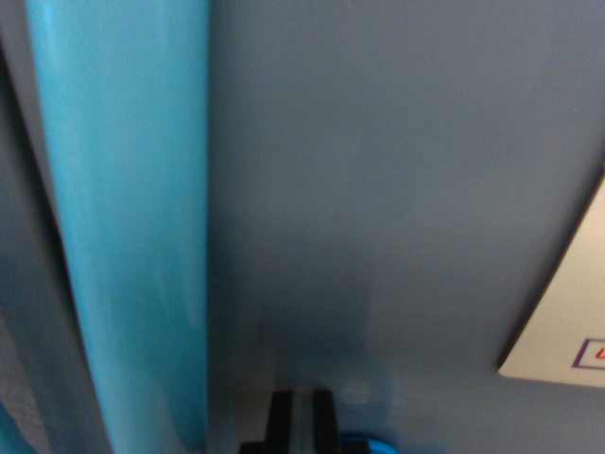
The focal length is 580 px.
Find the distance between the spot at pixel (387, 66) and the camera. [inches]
4.2 in.
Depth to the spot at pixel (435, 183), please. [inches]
4.8 in.
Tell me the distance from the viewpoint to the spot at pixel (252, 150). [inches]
4.7 in.
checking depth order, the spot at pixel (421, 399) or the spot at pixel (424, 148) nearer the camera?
The spot at pixel (424, 148).
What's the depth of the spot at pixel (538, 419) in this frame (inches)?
6.5 in.
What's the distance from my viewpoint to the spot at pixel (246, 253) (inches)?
5.3 in.
